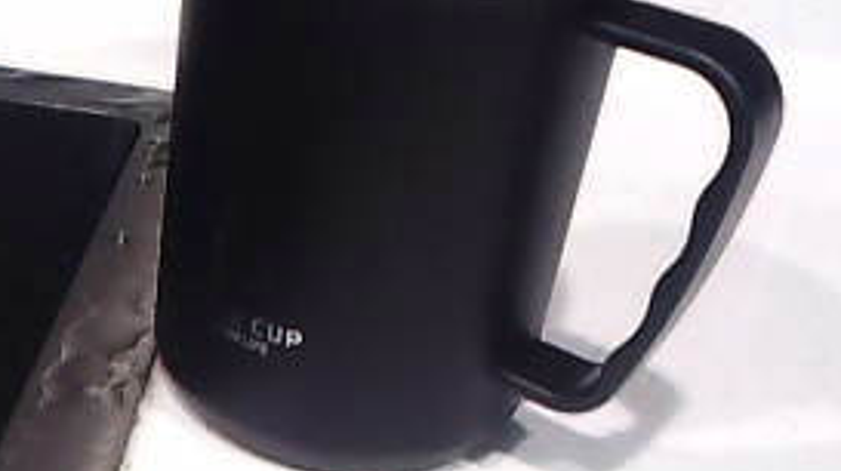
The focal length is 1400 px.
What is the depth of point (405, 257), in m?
0.256
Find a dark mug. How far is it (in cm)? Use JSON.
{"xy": [408, 16], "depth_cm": 23.0}
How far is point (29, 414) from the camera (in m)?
0.288
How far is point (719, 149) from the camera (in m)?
0.445
